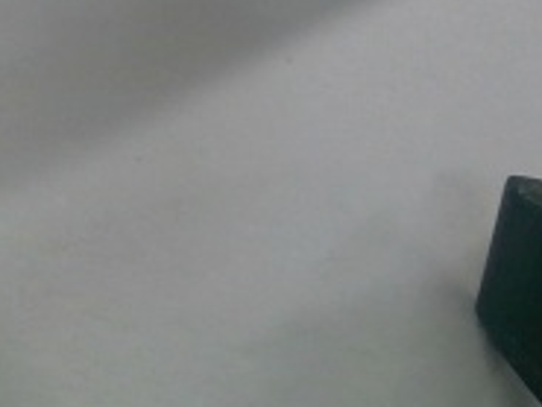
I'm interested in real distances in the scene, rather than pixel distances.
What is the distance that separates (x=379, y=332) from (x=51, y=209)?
5.6 centimetres

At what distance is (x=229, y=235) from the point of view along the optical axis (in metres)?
0.104

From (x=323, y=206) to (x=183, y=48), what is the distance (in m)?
0.038

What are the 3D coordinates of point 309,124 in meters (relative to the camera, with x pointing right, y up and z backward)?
(0.006, 0.014, -0.114)

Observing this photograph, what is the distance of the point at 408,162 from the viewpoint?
0.377 ft

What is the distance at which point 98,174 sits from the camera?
103 mm

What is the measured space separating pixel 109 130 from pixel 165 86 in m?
0.013

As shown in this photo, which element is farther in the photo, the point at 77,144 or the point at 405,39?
the point at 405,39

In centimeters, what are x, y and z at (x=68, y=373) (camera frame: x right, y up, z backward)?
(-3.0, -2.6, -9.2)

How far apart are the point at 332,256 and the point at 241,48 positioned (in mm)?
42

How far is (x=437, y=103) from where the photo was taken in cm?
12.1

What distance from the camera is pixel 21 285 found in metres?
0.094

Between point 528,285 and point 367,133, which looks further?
point 367,133

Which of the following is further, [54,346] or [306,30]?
[306,30]

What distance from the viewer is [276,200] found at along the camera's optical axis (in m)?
0.108

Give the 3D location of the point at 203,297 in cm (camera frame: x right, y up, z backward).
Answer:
(-1.1, -1.5, -10.0)

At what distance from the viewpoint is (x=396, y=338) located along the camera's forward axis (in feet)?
0.341

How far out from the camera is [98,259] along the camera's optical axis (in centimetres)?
9.9

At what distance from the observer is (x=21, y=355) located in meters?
0.091

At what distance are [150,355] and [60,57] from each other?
0.183ft

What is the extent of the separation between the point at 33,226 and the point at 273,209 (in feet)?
0.130

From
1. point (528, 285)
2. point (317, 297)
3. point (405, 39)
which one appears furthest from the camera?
point (405, 39)

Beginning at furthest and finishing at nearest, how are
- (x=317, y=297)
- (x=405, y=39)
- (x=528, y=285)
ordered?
(x=405, y=39) → (x=317, y=297) → (x=528, y=285)
